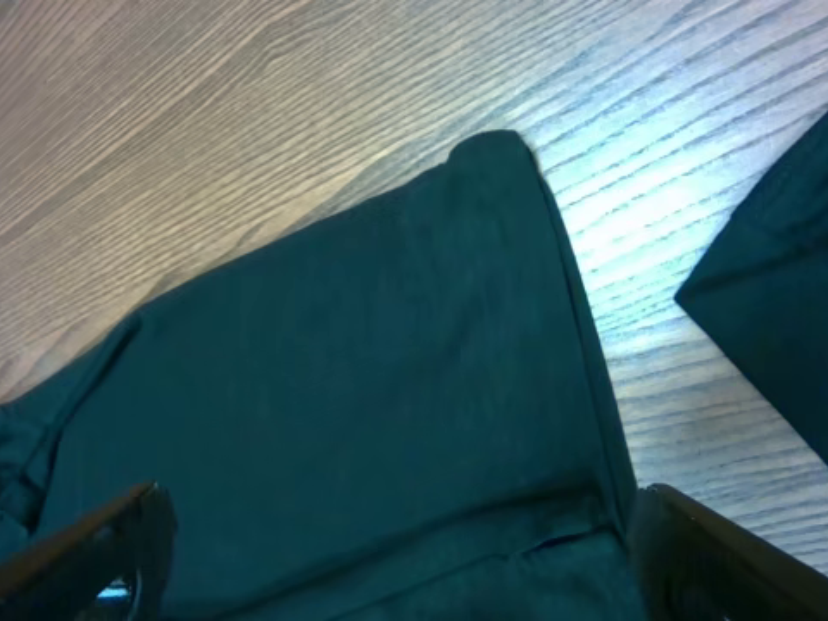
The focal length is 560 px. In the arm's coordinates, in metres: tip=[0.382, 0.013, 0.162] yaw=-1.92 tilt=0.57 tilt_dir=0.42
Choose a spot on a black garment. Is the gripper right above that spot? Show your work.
Black garment: pixel (816, 292)
Spot straight below the gripper: (556, 375)
Offset right in the image ≈ 0.094 m
Offset up in the image ≈ 0.039 m
Image right, in the arm's axes = (cos(yaw), sin(yaw)) = (cos(-1.92), sin(-1.92)) = (-0.342, -0.940)
Image up, in the arm's axes = (-sin(yaw), cos(yaw)) = (0.940, -0.342)
Move = offset right × image right + offset up × image up = 0.094 × (-0.342, -0.940) + 0.039 × (0.940, -0.342) = (0.005, -0.102) m
Target = tip + move = (0.382, 0.013) + (0.005, -0.102) = (0.387, -0.089) m
Length of the move = √(0.005² + (-0.102)²) = 0.102 m
Lined up (within 0.02 m)? 0.102 ≥ 0.02, so no
